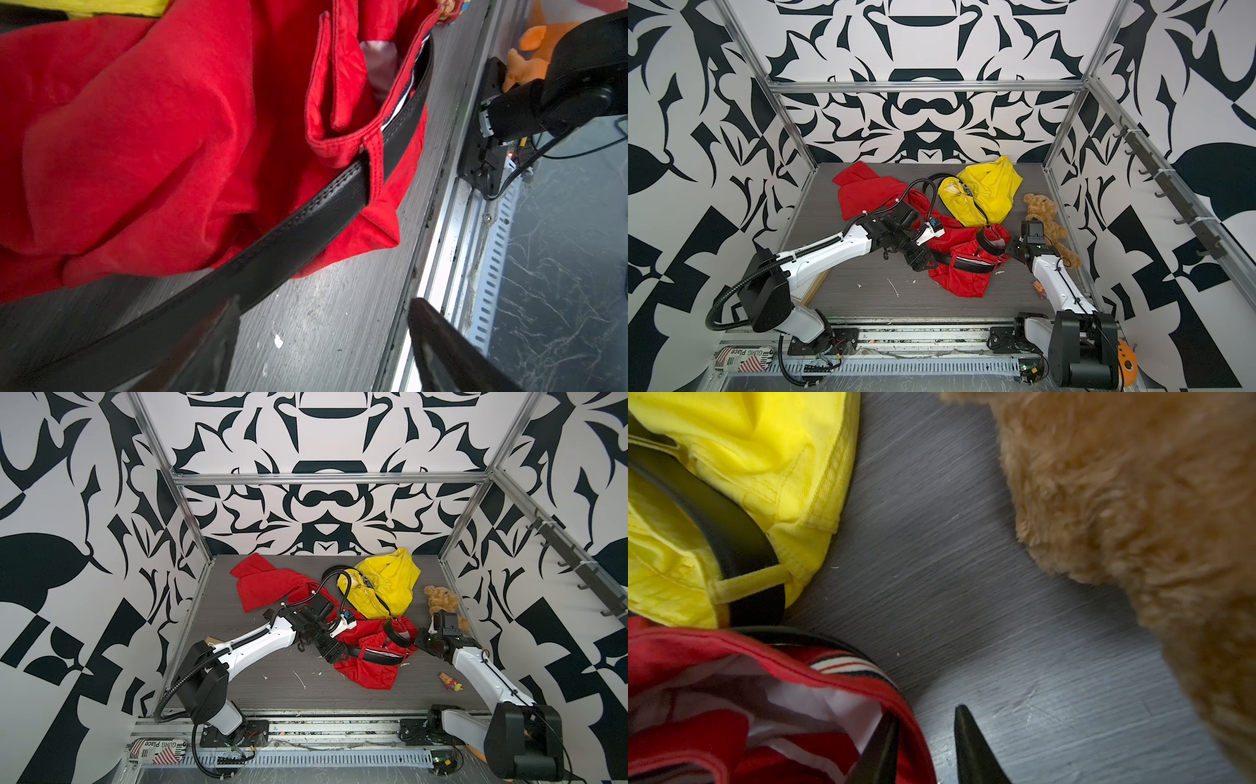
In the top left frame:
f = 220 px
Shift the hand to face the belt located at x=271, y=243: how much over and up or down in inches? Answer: left by 0.9 inches, up by 0.8 inches
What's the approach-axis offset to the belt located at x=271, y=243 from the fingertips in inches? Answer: roughly 0.7 inches
